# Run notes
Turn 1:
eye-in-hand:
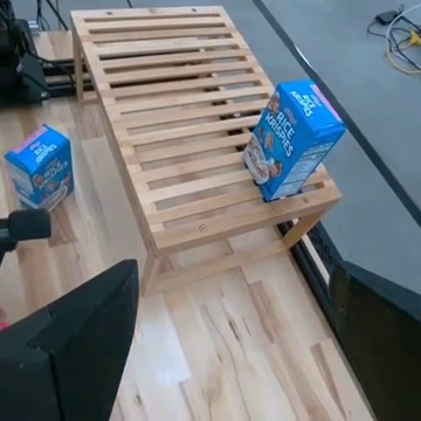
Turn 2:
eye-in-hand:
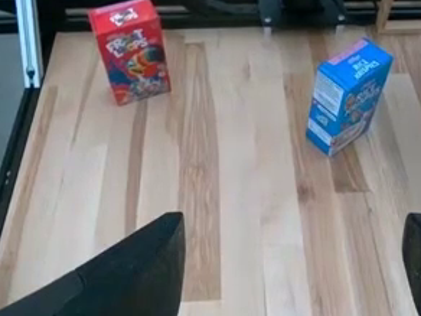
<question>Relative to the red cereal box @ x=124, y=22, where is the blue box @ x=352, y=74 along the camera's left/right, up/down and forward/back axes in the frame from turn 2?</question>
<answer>24.6 cm right; 6.6 cm down; 4.4 cm back.</answer>
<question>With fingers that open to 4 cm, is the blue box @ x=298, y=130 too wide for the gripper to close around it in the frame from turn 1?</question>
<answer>Yep.</answer>
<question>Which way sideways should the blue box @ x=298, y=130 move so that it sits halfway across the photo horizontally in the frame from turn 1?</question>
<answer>Left.</answer>
